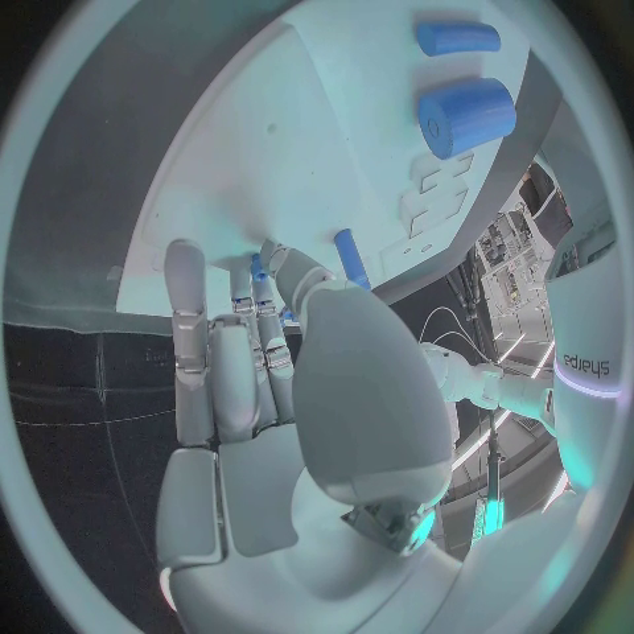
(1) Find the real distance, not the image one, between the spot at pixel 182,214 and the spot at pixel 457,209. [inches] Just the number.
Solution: 10
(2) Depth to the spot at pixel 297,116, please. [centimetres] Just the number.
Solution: 7
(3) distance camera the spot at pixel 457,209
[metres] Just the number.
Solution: 0.14
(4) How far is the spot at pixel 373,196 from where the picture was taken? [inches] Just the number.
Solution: 5
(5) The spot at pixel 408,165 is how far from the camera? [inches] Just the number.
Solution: 4
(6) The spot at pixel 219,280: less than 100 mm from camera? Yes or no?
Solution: no
